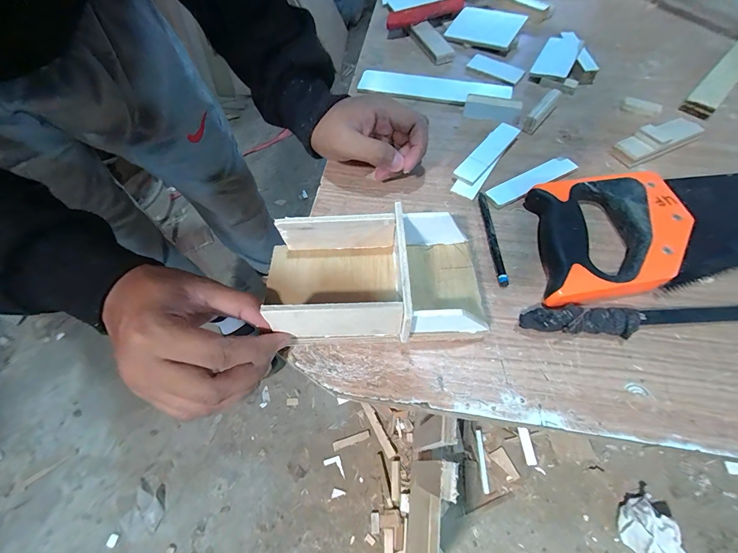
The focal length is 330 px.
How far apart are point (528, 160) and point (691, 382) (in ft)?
0.795

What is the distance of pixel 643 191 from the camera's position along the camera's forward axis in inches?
11.87

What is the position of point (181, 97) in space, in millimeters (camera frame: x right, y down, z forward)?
(-295, -282, 522)

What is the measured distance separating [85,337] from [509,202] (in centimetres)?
125.8

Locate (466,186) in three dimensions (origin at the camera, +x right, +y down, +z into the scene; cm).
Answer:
(9.7, -9.0, 33.1)

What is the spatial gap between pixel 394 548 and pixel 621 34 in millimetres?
1100

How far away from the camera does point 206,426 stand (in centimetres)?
91.9

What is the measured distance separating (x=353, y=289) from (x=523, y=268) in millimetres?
149

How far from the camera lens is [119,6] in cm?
42.6

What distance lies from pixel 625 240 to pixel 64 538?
50.08 inches

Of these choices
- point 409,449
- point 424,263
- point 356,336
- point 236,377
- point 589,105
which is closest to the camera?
point 236,377

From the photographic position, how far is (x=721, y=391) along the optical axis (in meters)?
0.237

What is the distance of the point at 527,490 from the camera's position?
2.745 feet

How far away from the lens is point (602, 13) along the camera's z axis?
0.574 meters

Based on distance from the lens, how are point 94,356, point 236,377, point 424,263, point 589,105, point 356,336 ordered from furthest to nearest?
point 94,356, point 589,105, point 424,263, point 356,336, point 236,377

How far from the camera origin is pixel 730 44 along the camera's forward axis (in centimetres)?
48.8

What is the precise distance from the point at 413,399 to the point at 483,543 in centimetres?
82.0

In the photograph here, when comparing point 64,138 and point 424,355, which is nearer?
point 424,355

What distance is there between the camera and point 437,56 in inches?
17.85

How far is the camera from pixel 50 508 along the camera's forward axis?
0.825 metres

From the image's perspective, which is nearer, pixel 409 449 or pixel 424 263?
pixel 424 263

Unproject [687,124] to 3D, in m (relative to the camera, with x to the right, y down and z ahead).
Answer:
(0.336, -0.161, 0.350)

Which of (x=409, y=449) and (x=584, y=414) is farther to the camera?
(x=409, y=449)
